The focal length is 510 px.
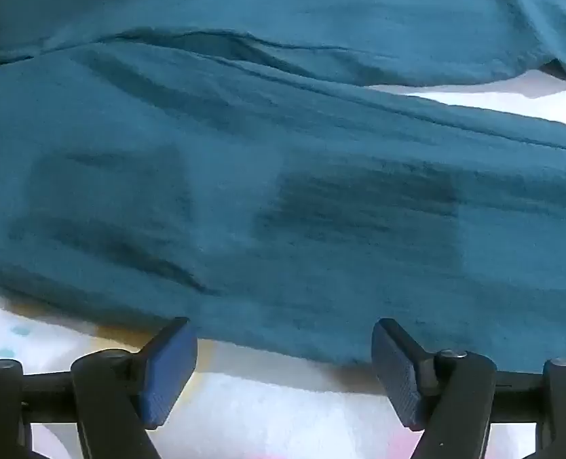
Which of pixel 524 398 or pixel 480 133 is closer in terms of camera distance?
pixel 524 398

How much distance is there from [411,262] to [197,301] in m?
0.130

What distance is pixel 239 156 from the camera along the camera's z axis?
34.4 cm

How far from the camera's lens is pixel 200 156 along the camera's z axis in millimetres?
345

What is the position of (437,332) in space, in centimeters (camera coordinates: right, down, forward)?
(8.9, 5.9, 27.9)

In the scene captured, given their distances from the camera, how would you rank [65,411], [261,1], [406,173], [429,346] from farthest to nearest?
1. [261,1]
2. [406,173]
3. [429,346]
4. [65,411]

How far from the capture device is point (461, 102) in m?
0.377

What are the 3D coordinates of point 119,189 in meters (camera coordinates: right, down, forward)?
(-0.110, -0.027, 0.329)

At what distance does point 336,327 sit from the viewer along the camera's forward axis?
281 mm

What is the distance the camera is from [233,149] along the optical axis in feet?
1.140

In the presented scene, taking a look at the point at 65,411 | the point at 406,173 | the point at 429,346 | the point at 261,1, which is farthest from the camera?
the point at 261,1

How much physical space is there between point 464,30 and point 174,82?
0.266 m

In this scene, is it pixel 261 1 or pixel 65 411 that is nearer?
pixel 65 411

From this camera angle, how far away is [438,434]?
0.073 m

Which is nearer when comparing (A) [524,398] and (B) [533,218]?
(A) [524,398]

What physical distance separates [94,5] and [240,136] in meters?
0.227

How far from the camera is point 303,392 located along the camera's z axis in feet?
0.858

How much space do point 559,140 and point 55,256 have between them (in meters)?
0.374

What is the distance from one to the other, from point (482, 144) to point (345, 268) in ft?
0.480

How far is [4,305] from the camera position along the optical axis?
0.941 ft

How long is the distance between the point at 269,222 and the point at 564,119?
0.259 m

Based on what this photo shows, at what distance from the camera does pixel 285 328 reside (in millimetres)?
281

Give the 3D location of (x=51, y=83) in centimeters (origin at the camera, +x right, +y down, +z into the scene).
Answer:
(-19.1, -12.1, 37.8)
